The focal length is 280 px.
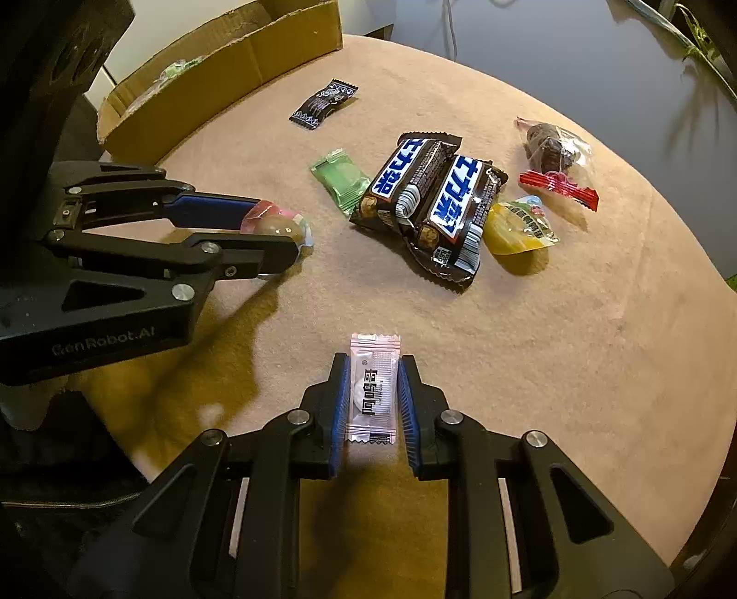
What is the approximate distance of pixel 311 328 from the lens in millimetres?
133

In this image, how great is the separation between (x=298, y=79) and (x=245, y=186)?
13.2 cm

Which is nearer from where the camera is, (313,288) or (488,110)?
(313,288)

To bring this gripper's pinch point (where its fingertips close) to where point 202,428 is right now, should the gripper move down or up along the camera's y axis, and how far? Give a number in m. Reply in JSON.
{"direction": "down", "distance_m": 0.035}

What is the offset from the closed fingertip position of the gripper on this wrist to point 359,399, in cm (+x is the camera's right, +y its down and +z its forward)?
(-0.6, 1.0, -1.4)

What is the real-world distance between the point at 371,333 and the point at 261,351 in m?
0.06

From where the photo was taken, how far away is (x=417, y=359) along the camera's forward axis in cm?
12.7

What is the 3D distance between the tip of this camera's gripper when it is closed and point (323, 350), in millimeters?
25

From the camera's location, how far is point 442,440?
7.1cm

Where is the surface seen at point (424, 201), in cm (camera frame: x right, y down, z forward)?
(2.6, -4.3, 13.0)

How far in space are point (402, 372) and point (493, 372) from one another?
0.05 meters

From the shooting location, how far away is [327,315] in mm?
135

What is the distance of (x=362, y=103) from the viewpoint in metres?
0.18

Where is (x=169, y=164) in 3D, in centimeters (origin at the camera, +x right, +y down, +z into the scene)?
(-16.9, -10.7, 17.8)

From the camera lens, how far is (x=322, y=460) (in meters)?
0.06

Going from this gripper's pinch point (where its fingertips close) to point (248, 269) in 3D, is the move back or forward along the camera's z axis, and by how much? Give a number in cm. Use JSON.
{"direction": "back", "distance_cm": 2.3}

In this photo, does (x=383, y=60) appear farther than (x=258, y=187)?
Yes

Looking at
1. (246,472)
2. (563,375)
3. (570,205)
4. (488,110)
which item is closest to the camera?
(246,472)

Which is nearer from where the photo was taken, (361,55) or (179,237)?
(179,237)

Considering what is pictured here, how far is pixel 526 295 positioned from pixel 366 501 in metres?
0.13

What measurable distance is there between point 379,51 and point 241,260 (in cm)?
25.9

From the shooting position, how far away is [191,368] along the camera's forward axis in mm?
127

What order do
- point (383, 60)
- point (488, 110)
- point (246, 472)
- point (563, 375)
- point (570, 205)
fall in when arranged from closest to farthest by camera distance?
point (246, 472)
point (563, 375)
point (570, 205)
point (488, 110)
point (383, 60)

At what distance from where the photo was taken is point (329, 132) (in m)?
0.17

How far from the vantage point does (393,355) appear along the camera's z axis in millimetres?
121

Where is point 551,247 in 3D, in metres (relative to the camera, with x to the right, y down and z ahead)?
(0.105, -0.025, 0.140)

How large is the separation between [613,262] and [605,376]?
74 millimetres
